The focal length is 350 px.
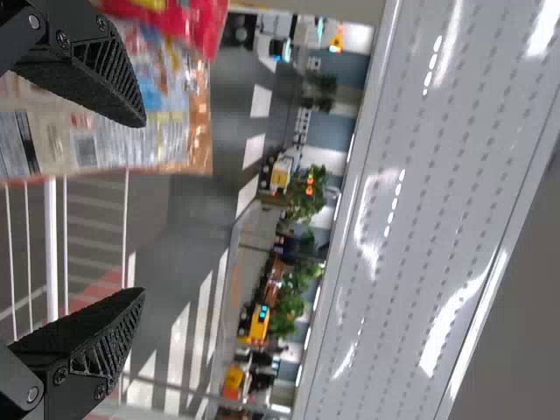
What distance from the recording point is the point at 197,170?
39.5 centimetres

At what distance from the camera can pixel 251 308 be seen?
26.206ft

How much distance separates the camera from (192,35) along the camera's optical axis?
320 mm

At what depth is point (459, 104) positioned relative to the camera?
0.336 m

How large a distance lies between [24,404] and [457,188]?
14.79 inches

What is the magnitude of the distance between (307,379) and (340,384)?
43 millimetres

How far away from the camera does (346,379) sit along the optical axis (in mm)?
431

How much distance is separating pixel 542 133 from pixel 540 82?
0.160 feet

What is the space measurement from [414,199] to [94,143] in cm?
32.5

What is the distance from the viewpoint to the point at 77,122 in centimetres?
30.8

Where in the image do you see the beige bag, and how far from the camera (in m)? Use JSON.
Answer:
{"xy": [114, 147], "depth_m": 0.329}

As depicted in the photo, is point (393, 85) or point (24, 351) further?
point (393, 85)

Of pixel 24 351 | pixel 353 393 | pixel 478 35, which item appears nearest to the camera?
pixel 24 351

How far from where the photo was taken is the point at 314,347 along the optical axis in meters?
0.422

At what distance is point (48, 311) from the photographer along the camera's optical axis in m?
0.455

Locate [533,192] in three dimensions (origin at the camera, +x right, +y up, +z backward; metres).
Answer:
(0.263, 0.015, -0.353)

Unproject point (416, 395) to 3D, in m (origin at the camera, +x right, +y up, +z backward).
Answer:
(0.172, -0.239, -0.429)

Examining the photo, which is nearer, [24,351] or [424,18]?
[24,351]
